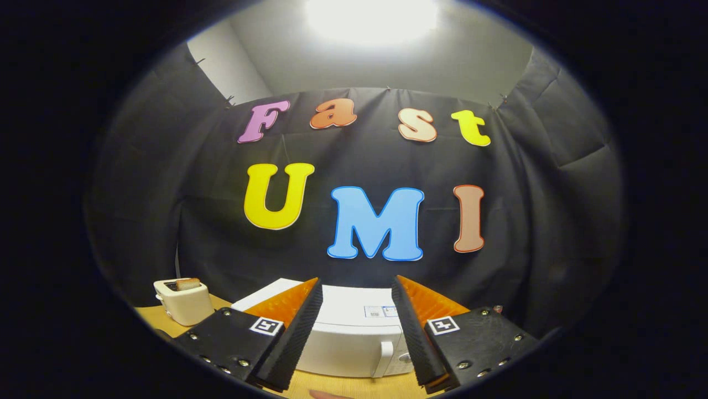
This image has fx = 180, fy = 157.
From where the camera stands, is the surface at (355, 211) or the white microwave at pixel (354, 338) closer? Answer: white microwave at pixel (354, 338)
